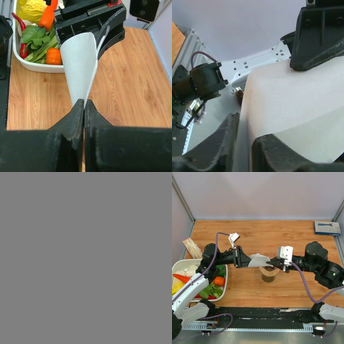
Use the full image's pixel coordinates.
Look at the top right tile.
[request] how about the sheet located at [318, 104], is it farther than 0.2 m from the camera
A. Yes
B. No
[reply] B
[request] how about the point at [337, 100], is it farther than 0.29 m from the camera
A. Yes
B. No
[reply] B
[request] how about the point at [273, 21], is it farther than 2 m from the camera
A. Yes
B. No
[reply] B
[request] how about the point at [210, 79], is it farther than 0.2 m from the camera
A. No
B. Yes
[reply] B
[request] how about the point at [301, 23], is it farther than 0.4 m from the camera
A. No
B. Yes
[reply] A
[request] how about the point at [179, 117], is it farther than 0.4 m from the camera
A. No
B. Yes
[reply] B
